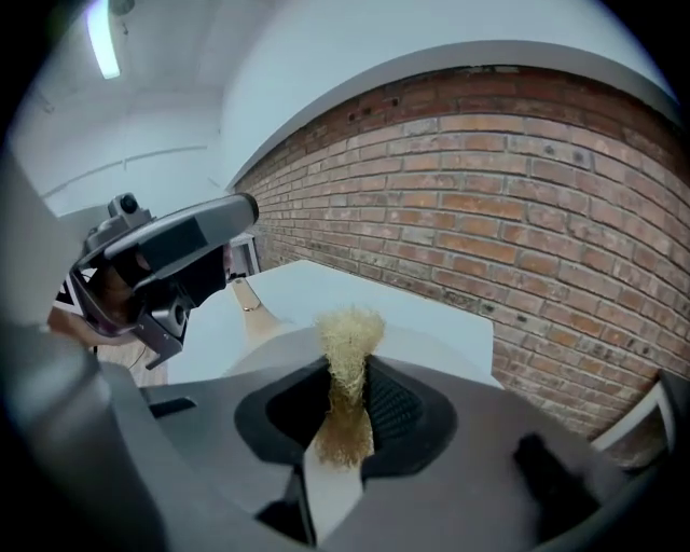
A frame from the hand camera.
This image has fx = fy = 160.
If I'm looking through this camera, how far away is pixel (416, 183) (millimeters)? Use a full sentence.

The distance from the camera to pixel (416, 183) comes out to 462 mm.

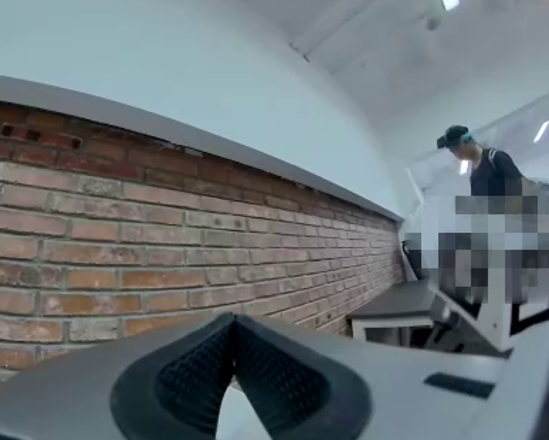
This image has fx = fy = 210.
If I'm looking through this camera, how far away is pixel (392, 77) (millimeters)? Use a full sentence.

The distance from the camera to pixel (392, 77) comes out to 2665 mm.

